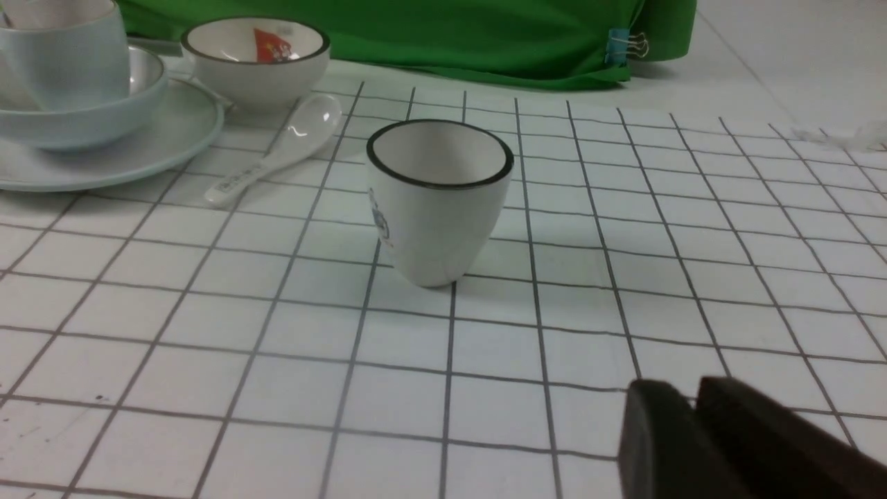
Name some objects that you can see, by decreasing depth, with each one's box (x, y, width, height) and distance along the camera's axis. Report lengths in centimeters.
blue binder clip: [604, 28, 45, 39], 60.9 cm
white spoon: [204, 95, 138, 112], 46.5 cm
light blue plate: [0, 79, 224, 113], 46.5 cm
white bowl with black rim: [181, 17, 149, 95], 45.4 cm
light blue bowl: [0, 46, 168, 106], 39.1 cm
white cup: [0, 0, 130, 112], 38.5 cm
white cup: [367, 120, 147, 167], 29.4 cm

